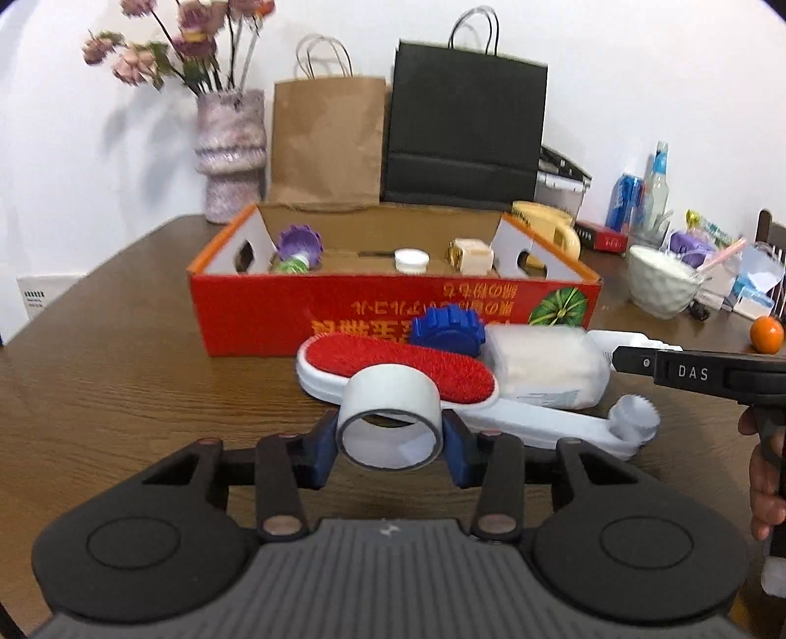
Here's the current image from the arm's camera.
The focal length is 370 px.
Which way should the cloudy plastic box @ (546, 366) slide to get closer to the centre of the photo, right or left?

Left.

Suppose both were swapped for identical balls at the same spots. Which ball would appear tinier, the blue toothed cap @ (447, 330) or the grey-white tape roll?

The blue toothed cap.

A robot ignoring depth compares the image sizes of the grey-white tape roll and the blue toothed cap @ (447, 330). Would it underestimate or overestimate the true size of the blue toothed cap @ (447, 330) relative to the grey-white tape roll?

Underestimate.

